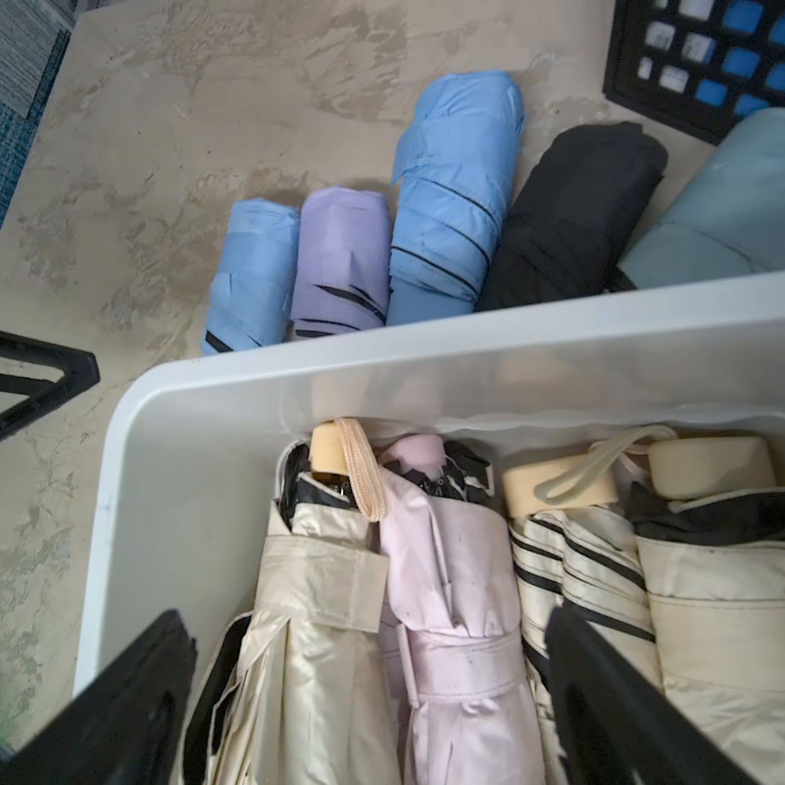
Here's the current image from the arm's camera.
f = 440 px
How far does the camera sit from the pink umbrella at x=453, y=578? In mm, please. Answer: The camera sees the pink umbrella at x=453, y=578 at a depth of 197 millimeters.
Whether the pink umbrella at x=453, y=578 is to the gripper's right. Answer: yes
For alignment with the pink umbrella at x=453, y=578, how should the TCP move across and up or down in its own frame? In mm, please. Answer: Aligning the claw with the pink umbrella at x=453, y=578 in the tool frame takes 37 millimeters to the right and 71 millimeters down.
